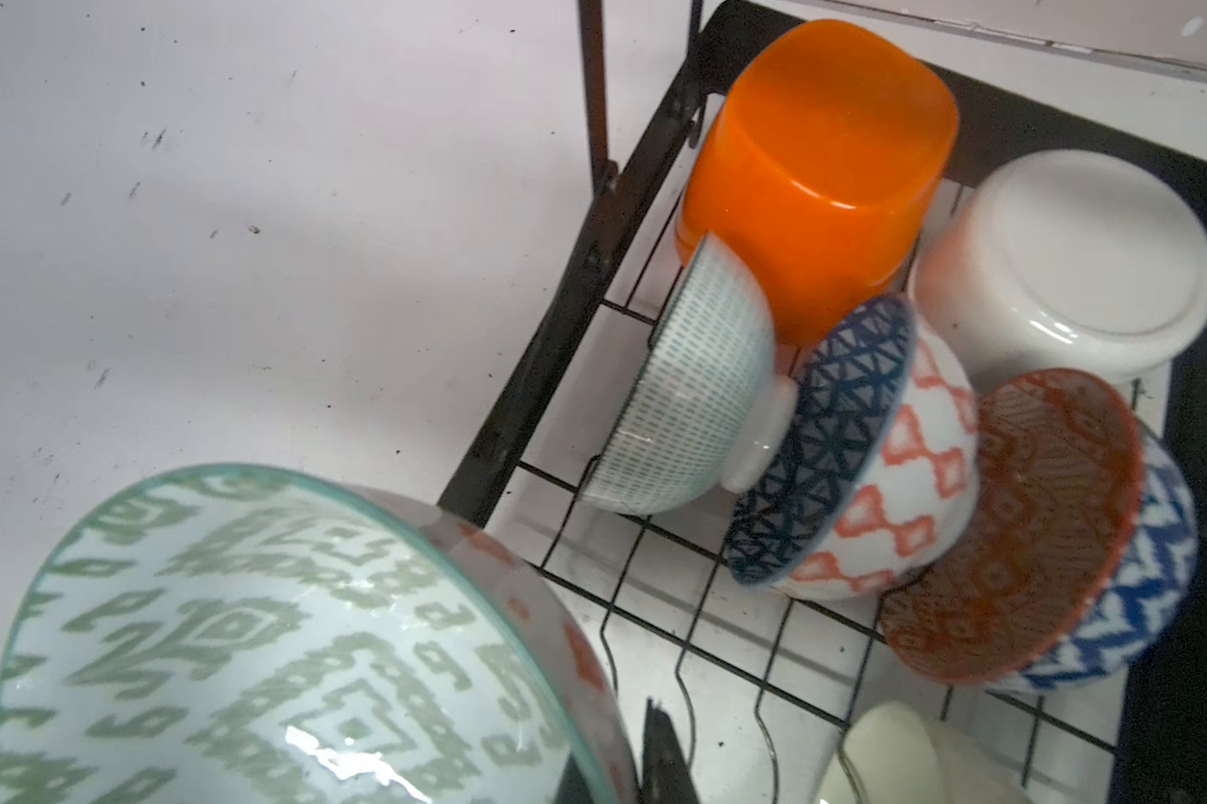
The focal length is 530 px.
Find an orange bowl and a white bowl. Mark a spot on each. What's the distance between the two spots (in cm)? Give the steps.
Orange bowl: at (821, 168), depth ≈ 19.9 cm
White bowl: at (1064, 258), depth ≈ 21.9 cm
Offset across the image ≈ 11.1 cm
Depth offset = 21.9 - 19.9 = 2.0 cm
Distance = sqrt(offset across the image^2 + depth offset^2) = sqrt(11.1^2 + 2.0^2) = 11.3 cm
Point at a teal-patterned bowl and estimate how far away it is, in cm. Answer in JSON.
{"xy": [266, 689], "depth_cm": 11.3}
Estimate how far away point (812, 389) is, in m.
0.21
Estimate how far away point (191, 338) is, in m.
0.29
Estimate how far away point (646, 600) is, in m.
0.25
